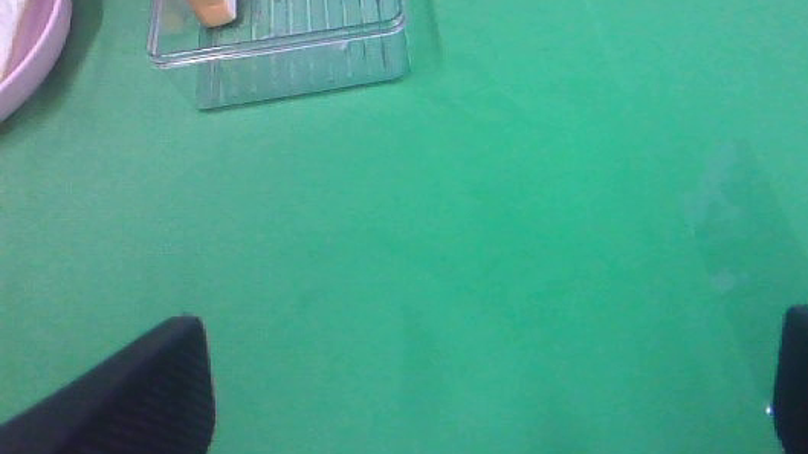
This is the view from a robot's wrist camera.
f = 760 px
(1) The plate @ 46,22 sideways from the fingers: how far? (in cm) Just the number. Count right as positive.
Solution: -25.2
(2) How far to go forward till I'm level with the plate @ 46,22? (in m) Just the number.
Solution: 0.357
